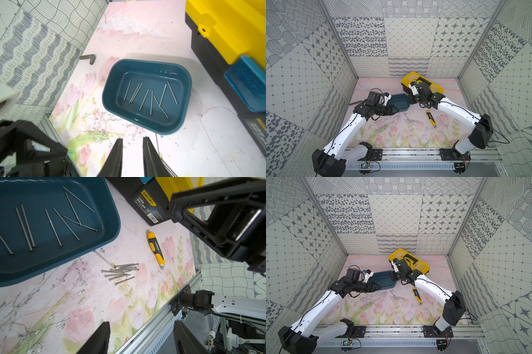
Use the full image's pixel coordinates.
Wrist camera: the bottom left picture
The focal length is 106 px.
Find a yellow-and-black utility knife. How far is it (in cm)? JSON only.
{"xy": [156, 248], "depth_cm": 40.7}
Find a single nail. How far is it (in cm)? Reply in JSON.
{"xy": [104, 259], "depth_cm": 28.4}
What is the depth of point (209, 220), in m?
0.142
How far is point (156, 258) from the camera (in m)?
0.428
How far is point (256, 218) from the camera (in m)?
0.092
